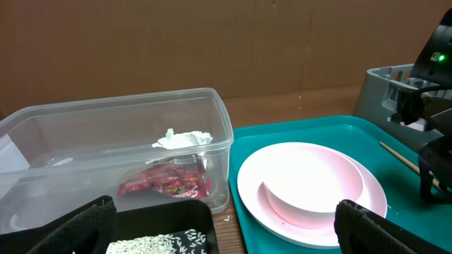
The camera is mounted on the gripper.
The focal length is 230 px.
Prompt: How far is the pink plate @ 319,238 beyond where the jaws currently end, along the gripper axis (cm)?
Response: Roughly 10 centimetres ahead of the tips.

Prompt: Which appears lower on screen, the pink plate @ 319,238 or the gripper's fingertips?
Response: In the picture, the pink plate @ 319,238 appears lower than the gripper's fingertips.

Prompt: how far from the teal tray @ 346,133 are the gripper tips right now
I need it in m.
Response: approx 0.42 metres

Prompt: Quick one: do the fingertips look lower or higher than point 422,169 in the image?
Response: The fingertips are lower in the image.

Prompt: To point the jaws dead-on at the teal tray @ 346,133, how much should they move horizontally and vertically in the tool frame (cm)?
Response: It's 23 centimetres right and 14 centimetres down.

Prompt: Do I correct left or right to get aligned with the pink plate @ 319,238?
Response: Hmm, right.

